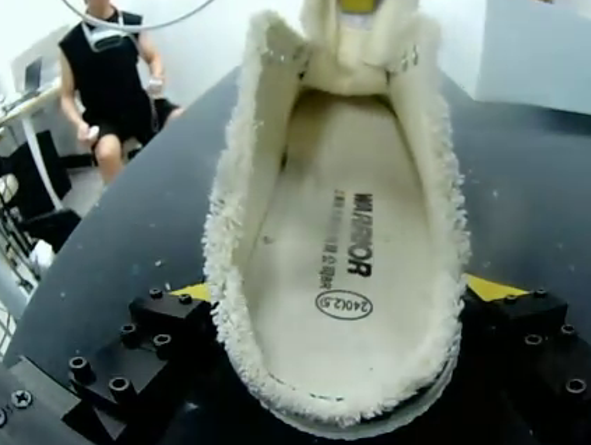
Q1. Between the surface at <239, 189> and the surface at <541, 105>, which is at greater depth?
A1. the surface at <541, 105>

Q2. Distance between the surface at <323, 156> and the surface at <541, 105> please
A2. 33.9 cm

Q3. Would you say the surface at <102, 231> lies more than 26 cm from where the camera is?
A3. no

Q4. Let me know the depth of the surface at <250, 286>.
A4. 9.8 cm

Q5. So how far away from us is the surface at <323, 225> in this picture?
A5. 11.8 cm

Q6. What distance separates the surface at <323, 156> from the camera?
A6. 14.4 cm

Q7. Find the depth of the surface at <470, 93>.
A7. 29.2 cm

